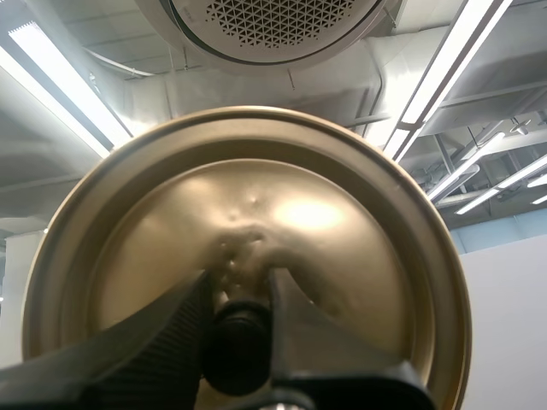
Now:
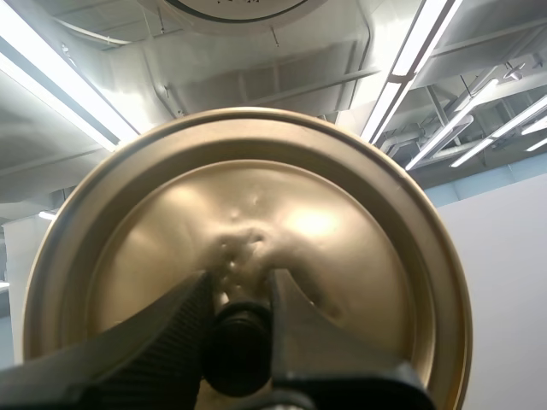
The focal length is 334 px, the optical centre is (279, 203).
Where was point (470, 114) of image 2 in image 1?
[476, 164]
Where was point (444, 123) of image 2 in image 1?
[450, 170]
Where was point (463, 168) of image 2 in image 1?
[469, 216]
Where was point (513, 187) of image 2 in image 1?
[519, 244]
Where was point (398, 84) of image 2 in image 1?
[407, 131]
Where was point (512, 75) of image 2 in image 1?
[518, 130]
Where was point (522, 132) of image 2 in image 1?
[528, 185]
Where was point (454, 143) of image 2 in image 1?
[460, 191]
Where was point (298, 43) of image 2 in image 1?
[313, 86]
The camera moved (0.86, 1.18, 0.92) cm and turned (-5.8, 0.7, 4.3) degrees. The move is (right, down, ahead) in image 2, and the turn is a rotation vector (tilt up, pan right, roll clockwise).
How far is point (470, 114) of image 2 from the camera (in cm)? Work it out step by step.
Same point in image 1: (476, 164)
Lens distortion: small
With the camera's turn undone = (476, 164) rotated by (5.8, -0.7, -4.3) degrees = (470, 115)
Shift in y = 115 - 114 = 1 px, too small to triangulate
Depth ≈ 471.1 cm
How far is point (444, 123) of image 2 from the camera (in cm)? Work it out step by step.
Same point in image 1: (450, 170)
Lens distortion: small
With the camera's turn undone = (450, 170) rotated by (5.8, -0.7, -4.3) degrees = (444, 123)
Shift in x = 444 - 444 = 0 px, too small to triangulate
Depth ≈ 454.1 cm
